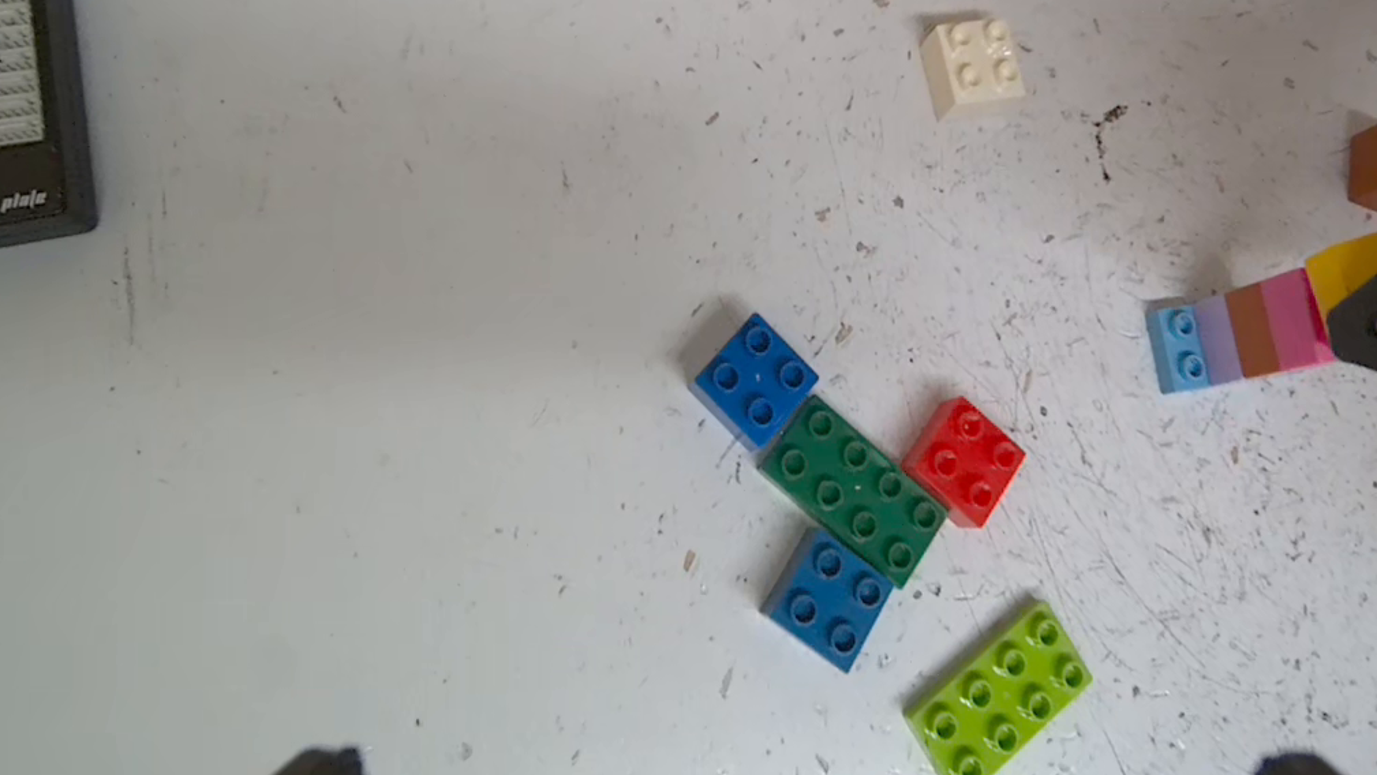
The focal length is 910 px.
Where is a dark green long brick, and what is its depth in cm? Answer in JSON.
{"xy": [837, 475], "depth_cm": 31.6}
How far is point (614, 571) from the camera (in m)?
0.30
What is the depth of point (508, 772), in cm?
28.4
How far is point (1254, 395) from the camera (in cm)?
37.5
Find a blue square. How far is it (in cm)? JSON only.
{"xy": [829, 601], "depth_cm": 30.3}
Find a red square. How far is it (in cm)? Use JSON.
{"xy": [965, 459], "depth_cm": 32.5}
